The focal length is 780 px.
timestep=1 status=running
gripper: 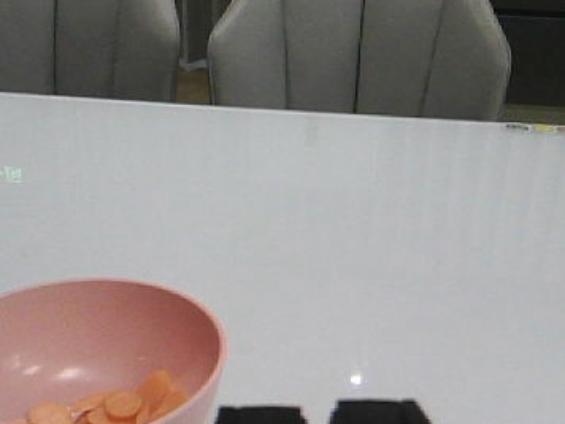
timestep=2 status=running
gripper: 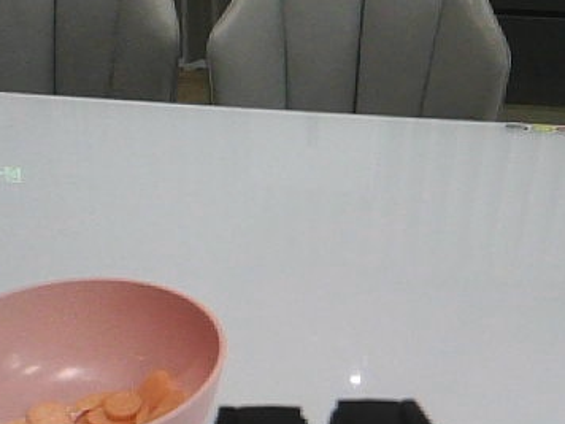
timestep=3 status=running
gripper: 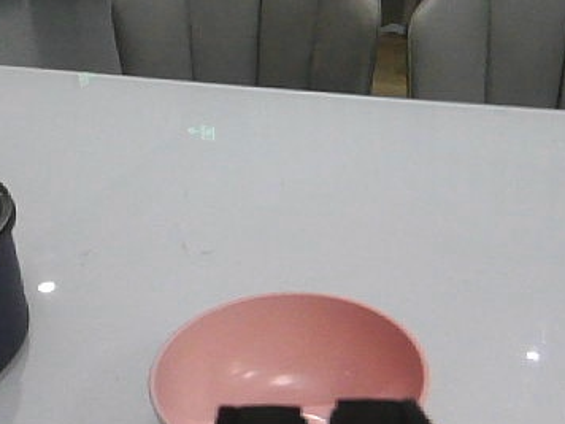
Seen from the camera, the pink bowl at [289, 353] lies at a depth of 432 millimeters.
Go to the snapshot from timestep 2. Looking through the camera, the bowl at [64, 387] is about 401 millimeters away.
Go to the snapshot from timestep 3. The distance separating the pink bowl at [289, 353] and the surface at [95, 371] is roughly 125 millimeters.
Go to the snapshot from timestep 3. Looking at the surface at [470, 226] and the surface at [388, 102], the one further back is the surface at [388, 102].
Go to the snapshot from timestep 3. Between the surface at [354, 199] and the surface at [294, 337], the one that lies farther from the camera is the surface at [354, 199].
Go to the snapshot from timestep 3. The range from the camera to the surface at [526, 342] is 489 millimeters.
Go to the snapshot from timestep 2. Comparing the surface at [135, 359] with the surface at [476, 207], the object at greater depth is the surface at [476, 207].
